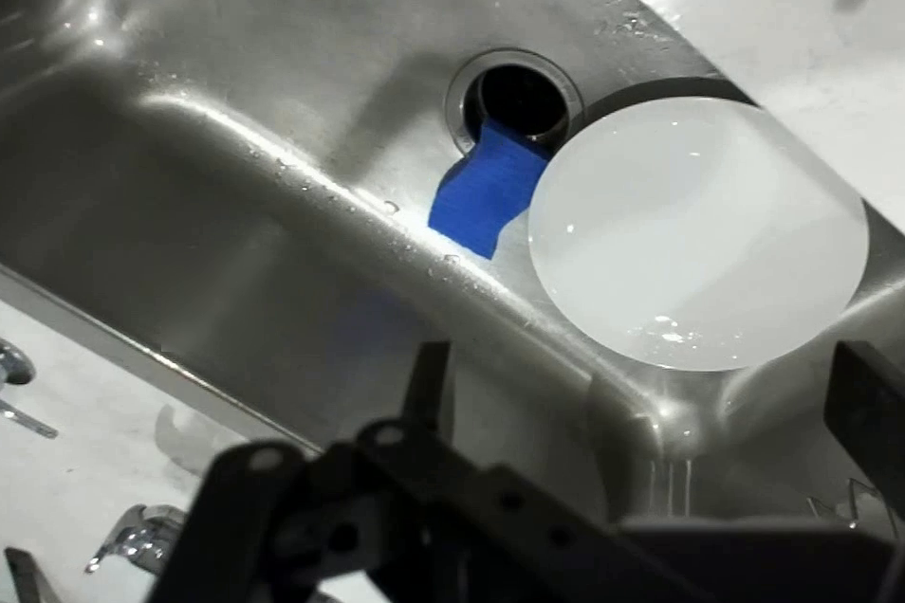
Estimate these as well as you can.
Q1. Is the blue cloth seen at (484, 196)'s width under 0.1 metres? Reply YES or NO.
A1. YES

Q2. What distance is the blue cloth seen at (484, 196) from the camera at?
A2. The depth is 60.0 centimetres.

